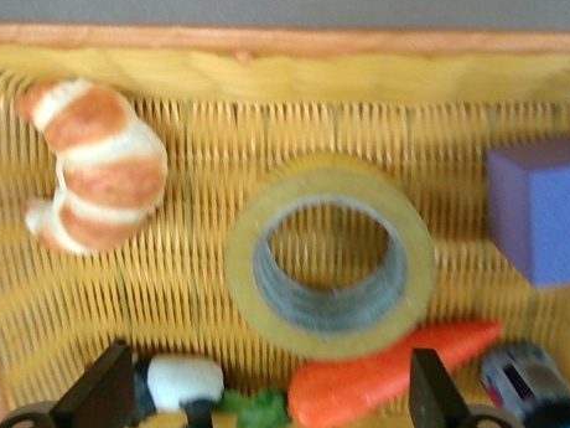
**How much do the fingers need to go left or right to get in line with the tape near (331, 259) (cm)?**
2.9cm to the right

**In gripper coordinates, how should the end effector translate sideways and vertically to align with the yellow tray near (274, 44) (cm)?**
0.2cm to the left and 12.5cm up

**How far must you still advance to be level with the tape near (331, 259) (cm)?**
14.5cm

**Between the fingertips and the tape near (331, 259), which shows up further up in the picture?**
the tape near (331, 259)

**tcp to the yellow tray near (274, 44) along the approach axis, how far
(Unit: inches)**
2.5in

